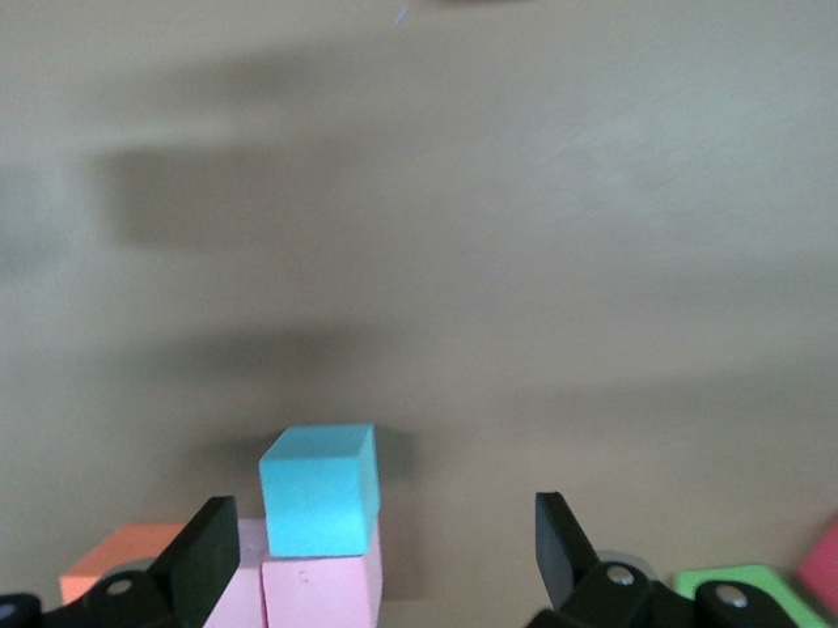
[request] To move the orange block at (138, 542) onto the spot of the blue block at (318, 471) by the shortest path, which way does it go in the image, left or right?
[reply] right
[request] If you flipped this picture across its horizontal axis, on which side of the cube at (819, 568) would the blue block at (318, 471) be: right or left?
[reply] left
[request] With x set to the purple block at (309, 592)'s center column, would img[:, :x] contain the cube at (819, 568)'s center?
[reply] no
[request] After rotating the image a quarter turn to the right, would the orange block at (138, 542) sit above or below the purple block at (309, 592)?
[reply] above
